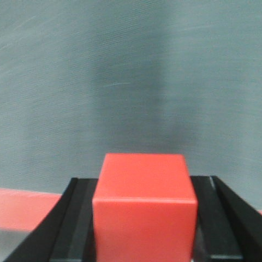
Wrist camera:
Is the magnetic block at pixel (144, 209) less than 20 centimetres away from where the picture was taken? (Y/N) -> Y
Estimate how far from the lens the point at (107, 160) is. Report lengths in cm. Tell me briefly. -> The depth is 11.3 centimetres.
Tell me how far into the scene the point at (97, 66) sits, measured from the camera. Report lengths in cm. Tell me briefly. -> Around 21.2 centimetres.
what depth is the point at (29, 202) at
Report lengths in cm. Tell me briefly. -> Roughly 22.2 centimetres from the viewpoint.
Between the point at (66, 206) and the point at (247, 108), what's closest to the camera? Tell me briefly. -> The point at (66, 206) is the nearer one.
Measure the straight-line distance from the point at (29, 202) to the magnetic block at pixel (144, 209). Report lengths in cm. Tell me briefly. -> About 16.3 centimetres apart.
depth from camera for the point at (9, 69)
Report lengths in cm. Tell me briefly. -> That's 21.7 centimetres.
